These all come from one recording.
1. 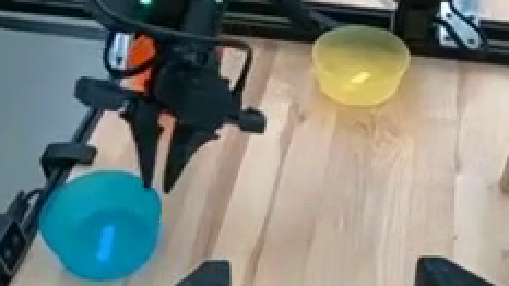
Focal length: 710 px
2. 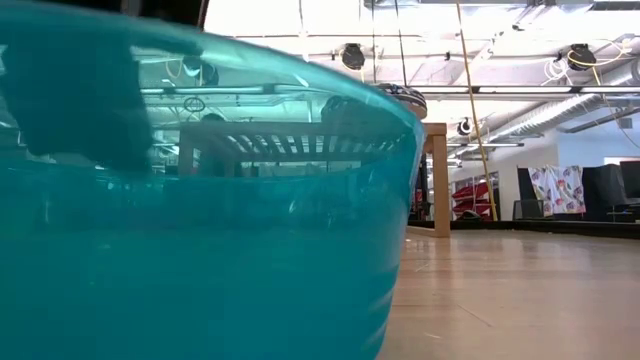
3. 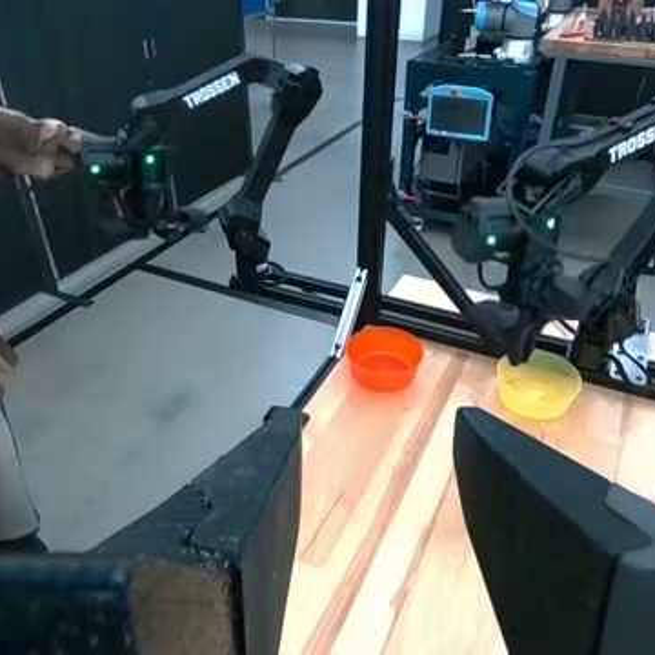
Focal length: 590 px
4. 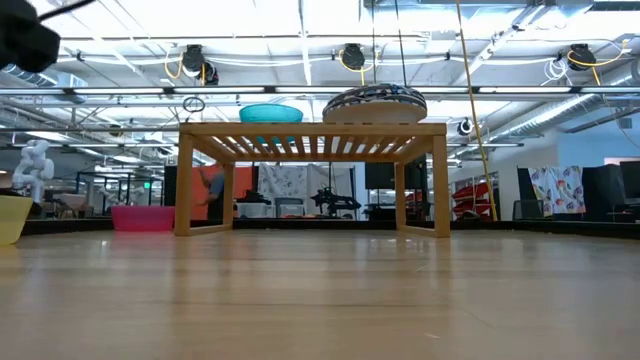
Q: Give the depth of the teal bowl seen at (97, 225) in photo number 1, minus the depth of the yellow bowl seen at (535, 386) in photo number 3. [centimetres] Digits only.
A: -13.0
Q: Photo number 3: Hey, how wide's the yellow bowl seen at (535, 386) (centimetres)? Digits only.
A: 12.1
